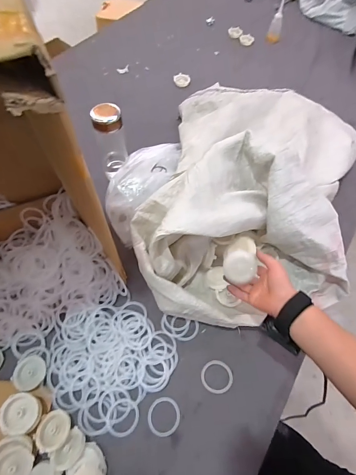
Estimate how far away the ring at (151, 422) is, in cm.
50.1
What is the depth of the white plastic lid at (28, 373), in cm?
51.7
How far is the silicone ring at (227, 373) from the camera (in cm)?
53.3
